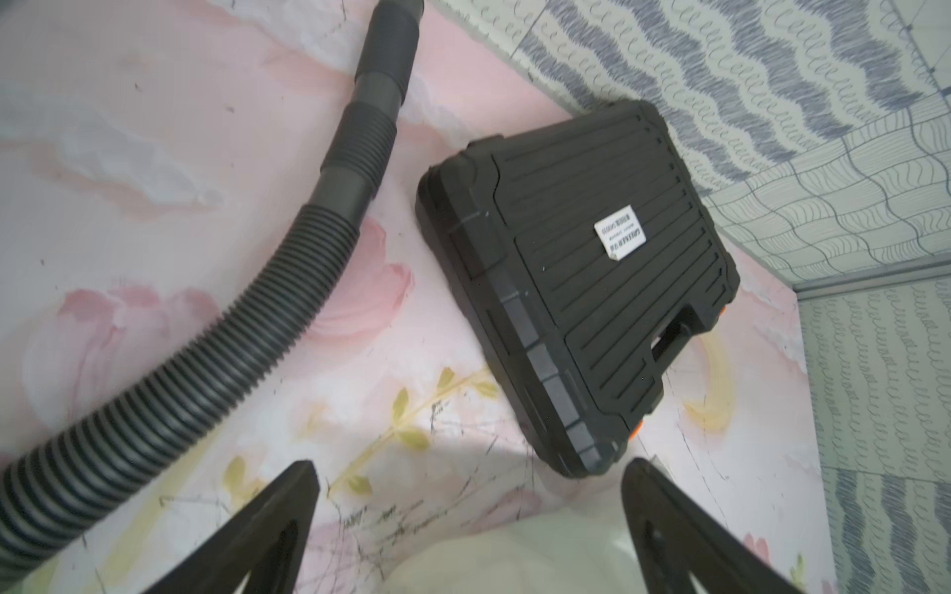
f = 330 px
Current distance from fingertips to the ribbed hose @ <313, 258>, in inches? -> I'd put it at 7.2 inches.
